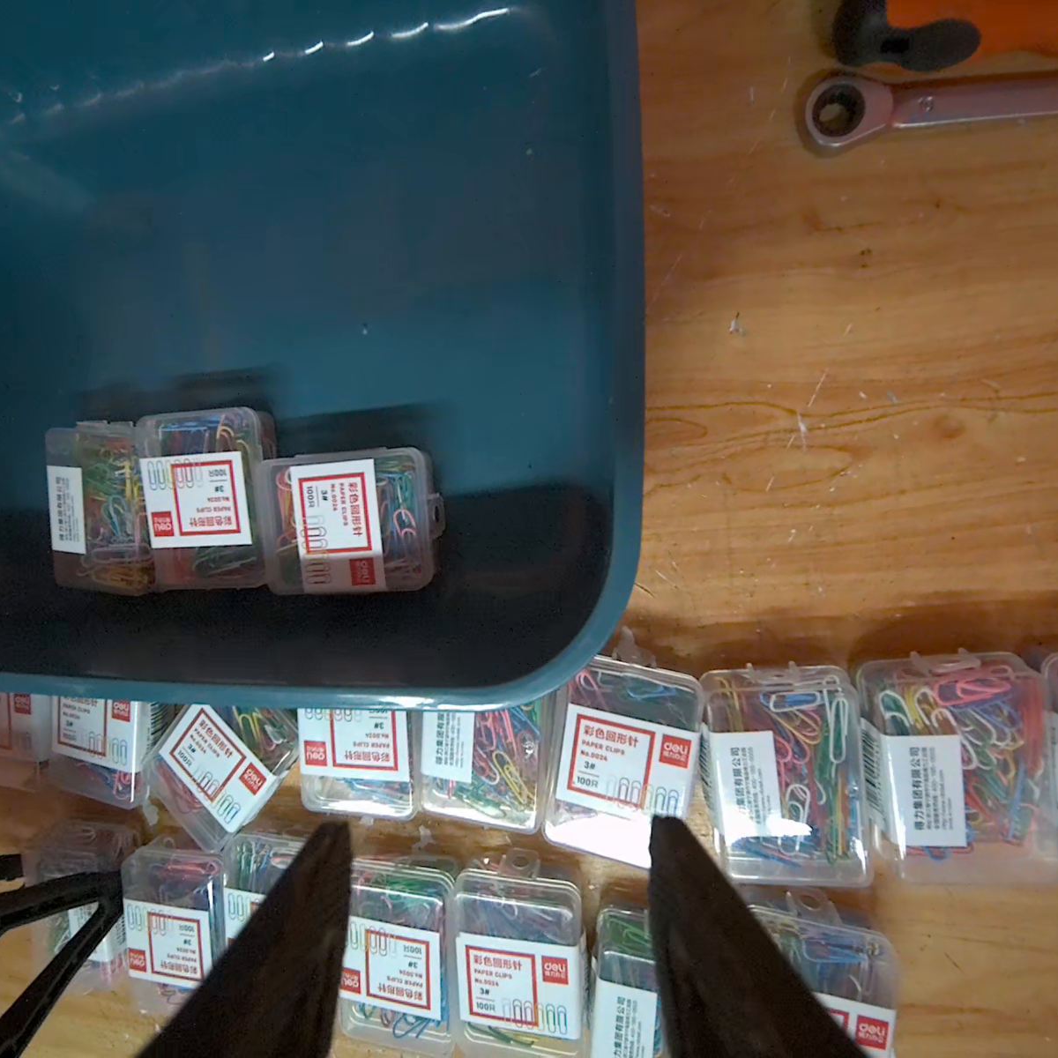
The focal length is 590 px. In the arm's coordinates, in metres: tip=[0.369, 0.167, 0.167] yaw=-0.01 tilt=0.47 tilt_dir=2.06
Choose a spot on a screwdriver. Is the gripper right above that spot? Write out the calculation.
Screwdriver: pixel (917, 34)
Going straight down, the gripper lands at: (571, 687)
Gap right in the image ≈ 0.099 m
Gap up in the image ≈ 0.186 m
Image right, in the arm's axes = (cos(yaw), sin(yaw)) = (cos(-0.01), sin(-0.01)) = (1.000, -0.010)
Image up, in the arm's axes = (-sin(yaw), cos(yaw)) = (0.010, 1.000)
Move = gap right × image right + gap up × image up = 0.099 × (1.000, -0.010) + 0.186 × (0.010, 1.000) = (0.101, 0.185) m
New position = tip + move = (0.369, 0.167) + (0.101, 0.185) = (0.470, 0.352) m
Length of the move = √(0.101² + 0.185²) = 0.211 m
Lined up (within 0.02 m)? 0.211 ≥ 0.02, so no
